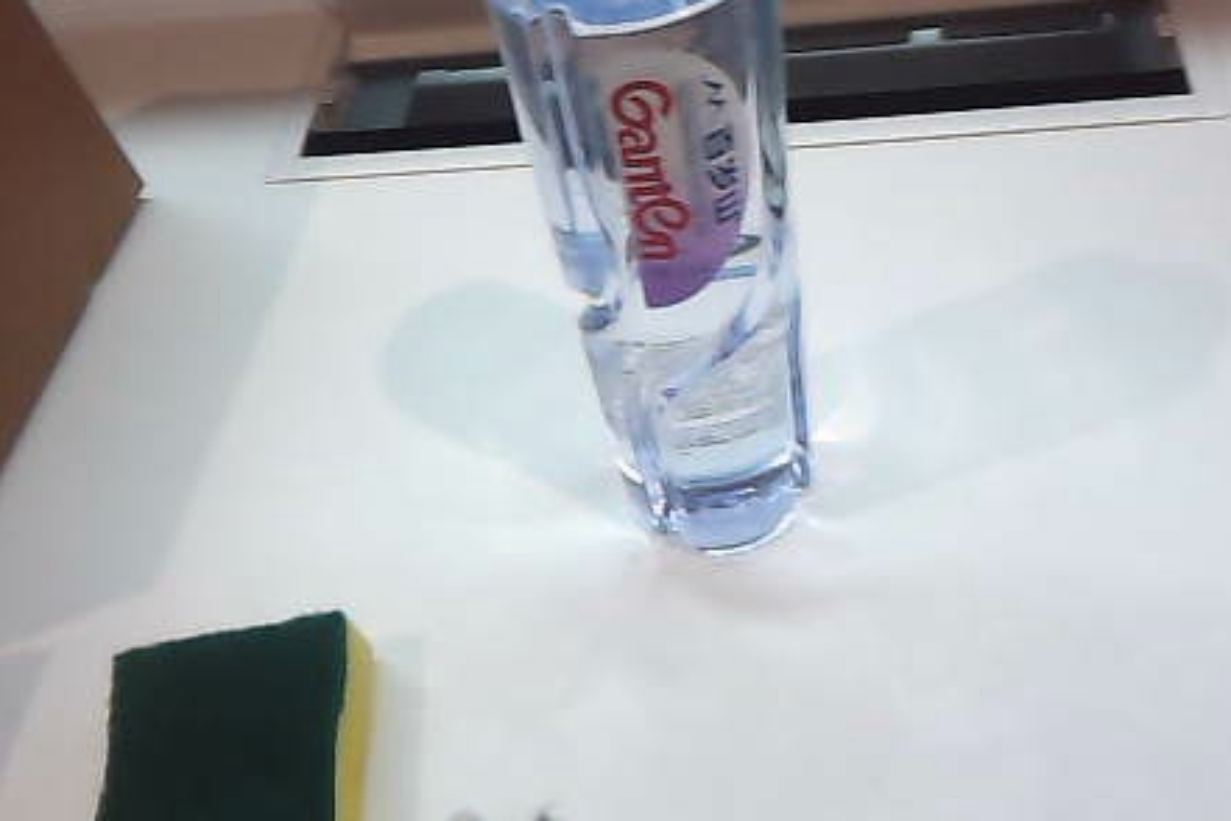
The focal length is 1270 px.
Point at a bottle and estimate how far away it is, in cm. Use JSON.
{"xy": [665, 157], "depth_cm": 27.2}
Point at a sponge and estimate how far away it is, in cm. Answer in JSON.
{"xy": [224, 808], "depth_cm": 34.3}
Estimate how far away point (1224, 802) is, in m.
0.332
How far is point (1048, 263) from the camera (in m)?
0.457
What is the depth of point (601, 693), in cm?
37.7
